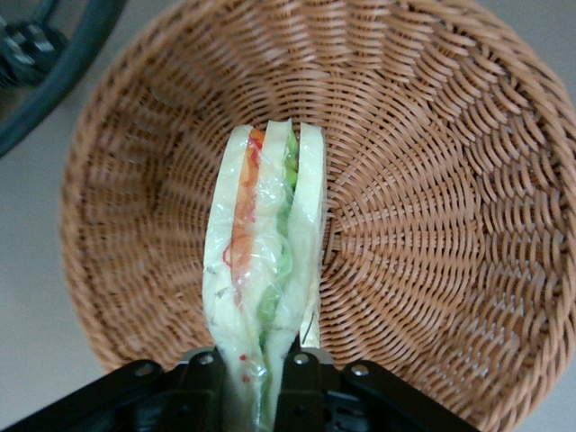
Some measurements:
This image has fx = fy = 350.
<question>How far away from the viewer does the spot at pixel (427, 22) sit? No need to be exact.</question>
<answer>approx. 174 millimetres</answer>
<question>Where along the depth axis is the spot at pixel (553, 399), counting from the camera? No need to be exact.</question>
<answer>approx. 236 millimetres</answer>
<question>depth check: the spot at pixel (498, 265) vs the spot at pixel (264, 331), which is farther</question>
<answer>the spot at pixel (498, 265)</answer>
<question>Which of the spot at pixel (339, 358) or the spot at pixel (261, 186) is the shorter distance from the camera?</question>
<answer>the spot at pixel (261, 186)</answer>
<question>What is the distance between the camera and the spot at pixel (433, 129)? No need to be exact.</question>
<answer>approx. 211 millimetres</answer>
